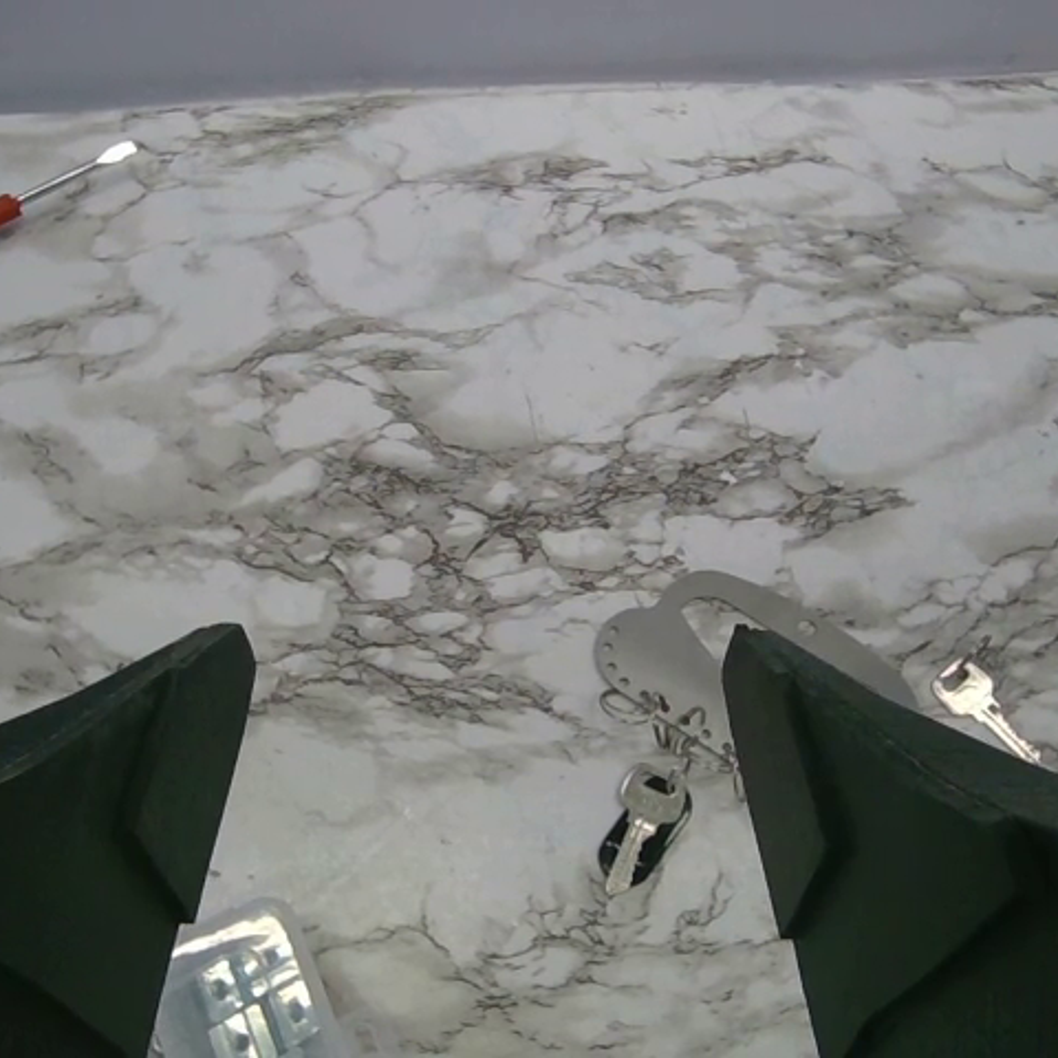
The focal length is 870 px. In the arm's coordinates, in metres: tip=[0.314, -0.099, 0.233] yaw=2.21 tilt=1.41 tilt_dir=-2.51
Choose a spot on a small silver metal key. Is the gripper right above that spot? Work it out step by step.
Small silver metal key: at (653, 810)
Going straight down, the gripper lands at: (481, 871)
Error right in the image ≈ 0.068 m
Error up in the image ≈ 0.023 m
Image right, in the arm's axes = (cos(yaw), sin(yaw)) = (cos(2.21), sin(2.21)) = (-0.597, 0.803)
Image up, in the arm's axes = (-sin(yaw), cos(yaw)) = (-0.803, -0.597)
Move = error right * image right + error up * image up = 0.068 * (-0.597, 0.803) + 0.023 * (-0.803, -0.597) = (-0.059, 0.041) m
Goal = tip + move = (0.314, -0.099) + (-0.059, 0.041) = (0.255, -0.058) m
Distance to move = sqrt((-0.059)^2 + 0.041^2) = 0.072 m
Lined up (within 0.02 m)? 0.072 >= 0.02, so no
